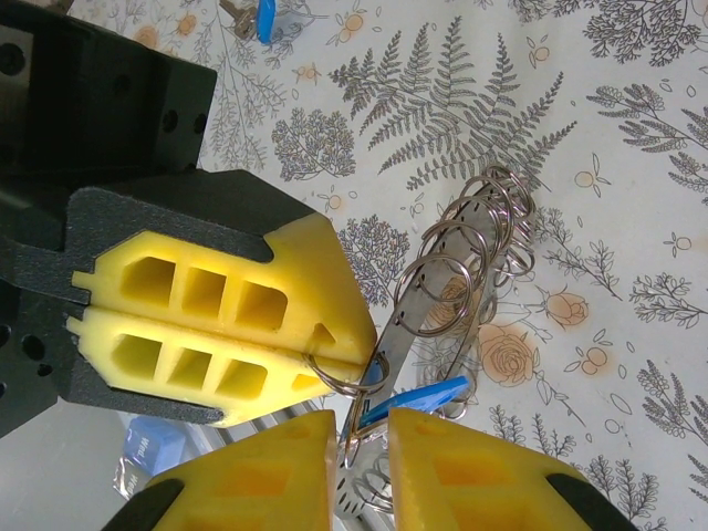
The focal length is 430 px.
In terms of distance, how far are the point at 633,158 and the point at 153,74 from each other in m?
0.209

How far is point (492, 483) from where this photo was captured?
0.069 meters

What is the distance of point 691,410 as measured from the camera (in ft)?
0.613

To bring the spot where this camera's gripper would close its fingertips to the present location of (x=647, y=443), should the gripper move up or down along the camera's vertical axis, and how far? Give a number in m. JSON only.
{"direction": "down", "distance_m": 0.045}

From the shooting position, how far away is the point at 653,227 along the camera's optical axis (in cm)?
20.0

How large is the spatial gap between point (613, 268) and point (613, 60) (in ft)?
0.343

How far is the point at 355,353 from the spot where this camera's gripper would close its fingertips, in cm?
1.7

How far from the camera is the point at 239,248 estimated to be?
0.287 feet

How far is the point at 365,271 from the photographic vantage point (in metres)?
0.266

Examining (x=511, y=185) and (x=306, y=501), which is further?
(x=511, y=185)

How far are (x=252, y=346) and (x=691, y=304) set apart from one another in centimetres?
19.7

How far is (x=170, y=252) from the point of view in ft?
0.287

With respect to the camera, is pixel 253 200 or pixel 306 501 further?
pixel 253 200

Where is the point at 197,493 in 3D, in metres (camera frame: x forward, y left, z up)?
(0.060, 0.022, -0.032)

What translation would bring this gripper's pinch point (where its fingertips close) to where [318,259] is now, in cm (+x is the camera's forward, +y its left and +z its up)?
(0.4, 1.0, 3.7)

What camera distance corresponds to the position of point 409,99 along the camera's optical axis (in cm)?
26.3

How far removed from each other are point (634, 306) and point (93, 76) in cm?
22.5

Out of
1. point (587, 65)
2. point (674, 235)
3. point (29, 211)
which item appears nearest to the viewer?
point (29, 211)

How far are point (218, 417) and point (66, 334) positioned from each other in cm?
4.0

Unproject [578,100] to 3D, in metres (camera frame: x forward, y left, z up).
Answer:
(0.220, -0.113, 0.085)

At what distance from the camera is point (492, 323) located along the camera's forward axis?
22.9 centimetres

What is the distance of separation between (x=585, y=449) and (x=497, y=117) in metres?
0.175

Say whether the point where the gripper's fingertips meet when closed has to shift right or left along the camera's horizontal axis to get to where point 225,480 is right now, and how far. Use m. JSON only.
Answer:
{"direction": "left", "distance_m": 0.021}

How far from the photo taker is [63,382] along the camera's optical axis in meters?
0.103

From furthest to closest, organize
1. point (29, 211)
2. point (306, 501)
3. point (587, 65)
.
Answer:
1. point (587, 65)
2. point (29, 211)
3. point (306, 501)

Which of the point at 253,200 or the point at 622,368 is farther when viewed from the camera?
the point at 622,368

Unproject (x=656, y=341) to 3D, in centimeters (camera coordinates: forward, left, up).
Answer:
(19.5, -13.7, -3.5)
